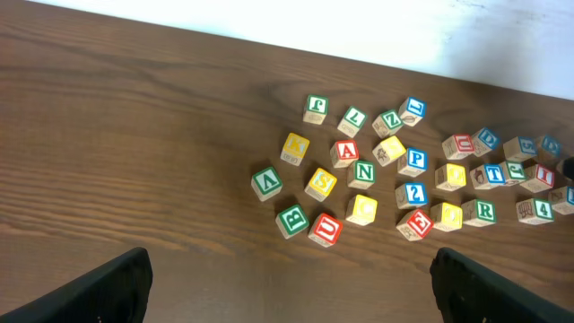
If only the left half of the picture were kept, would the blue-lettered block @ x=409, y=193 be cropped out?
Yes
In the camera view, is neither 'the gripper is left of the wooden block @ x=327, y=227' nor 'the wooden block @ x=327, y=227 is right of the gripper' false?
Yes
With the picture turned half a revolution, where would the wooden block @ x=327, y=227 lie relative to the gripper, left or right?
Left
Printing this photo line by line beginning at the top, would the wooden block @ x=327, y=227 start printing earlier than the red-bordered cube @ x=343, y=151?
No
